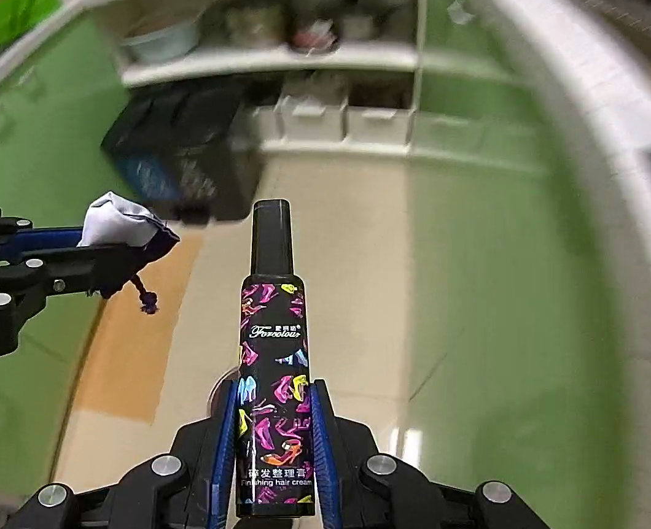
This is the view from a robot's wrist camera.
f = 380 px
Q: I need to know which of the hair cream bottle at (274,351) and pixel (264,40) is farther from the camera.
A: pixel (264,40)
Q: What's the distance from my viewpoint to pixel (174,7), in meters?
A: roughly 1.049 m
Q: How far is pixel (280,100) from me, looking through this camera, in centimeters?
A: roughly 114.8 cm
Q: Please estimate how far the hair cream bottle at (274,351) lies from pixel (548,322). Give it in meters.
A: roughly 0.181 m
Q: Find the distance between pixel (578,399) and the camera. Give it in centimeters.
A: roughly 14.9 cm
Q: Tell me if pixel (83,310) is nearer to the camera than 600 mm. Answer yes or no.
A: no
